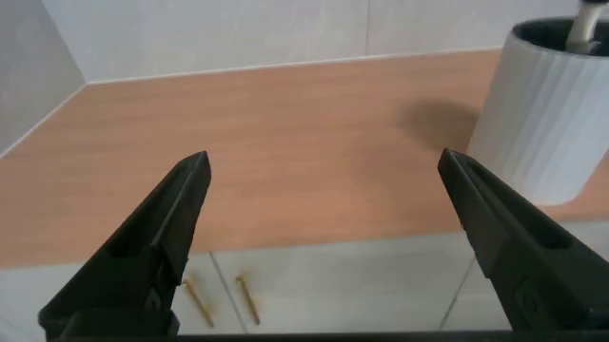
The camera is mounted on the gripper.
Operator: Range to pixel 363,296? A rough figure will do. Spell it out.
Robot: Fifty-six centimetres
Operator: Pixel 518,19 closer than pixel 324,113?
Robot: No
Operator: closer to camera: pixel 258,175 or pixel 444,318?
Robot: Pixel 258,175
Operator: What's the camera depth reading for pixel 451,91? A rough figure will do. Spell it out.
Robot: Seventy-one centimetres
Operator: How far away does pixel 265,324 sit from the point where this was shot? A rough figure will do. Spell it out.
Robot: Sixty-two centimetres
